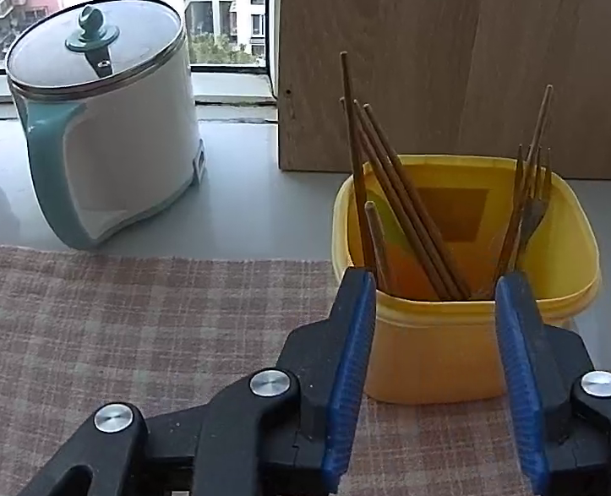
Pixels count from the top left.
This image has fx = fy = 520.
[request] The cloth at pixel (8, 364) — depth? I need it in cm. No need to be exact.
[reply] 36 cm
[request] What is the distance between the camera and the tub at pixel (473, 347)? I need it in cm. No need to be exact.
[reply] 27 cm
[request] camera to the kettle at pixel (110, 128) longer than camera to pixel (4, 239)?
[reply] nope
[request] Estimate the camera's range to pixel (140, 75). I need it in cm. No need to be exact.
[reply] 37 cm
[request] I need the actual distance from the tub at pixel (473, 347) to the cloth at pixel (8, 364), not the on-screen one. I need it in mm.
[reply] 347 mm
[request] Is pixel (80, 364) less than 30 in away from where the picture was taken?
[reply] yep
